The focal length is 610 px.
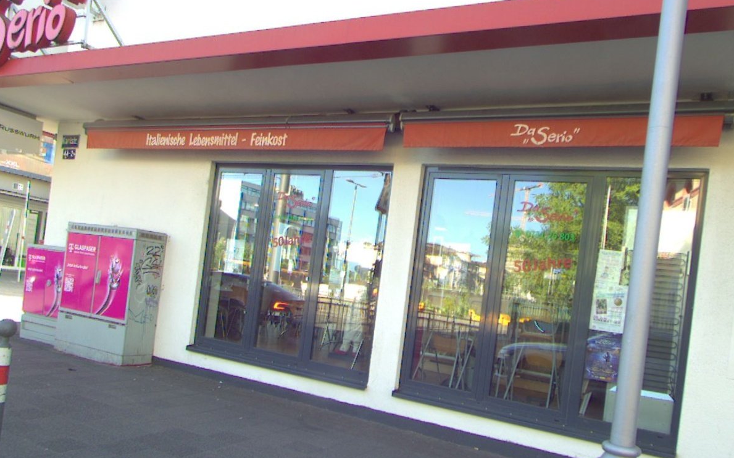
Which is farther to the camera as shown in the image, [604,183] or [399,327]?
[399,327]

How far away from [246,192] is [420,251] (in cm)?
685

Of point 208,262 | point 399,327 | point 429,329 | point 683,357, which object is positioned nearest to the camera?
point 683,357

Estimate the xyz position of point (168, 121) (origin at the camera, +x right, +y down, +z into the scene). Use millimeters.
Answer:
(-2541, -1312, 7963)

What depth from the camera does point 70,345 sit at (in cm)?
816

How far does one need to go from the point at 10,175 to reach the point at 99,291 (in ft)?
71.0

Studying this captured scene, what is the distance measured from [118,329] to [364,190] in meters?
8.36

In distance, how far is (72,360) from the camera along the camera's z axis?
776 cm

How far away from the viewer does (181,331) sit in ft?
26.0

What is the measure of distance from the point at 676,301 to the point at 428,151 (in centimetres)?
276

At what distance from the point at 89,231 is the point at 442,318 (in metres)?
4.84

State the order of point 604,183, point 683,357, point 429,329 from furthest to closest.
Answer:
point 429,329
point 604,183
point 683,357

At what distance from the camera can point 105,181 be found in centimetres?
901

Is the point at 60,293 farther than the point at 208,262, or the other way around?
the point at 60,293

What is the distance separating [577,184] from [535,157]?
0.47 metres

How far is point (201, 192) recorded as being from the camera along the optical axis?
26.4 feet

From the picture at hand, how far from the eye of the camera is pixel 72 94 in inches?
313

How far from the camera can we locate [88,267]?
322 inches

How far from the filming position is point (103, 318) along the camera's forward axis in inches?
310

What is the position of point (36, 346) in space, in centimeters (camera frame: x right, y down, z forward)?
(-469, 160, 850)

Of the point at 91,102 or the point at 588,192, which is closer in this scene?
the point at 588,192

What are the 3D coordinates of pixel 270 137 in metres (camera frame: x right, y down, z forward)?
(-1.11, -1.00, 7.08)

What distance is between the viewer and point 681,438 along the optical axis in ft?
16.3
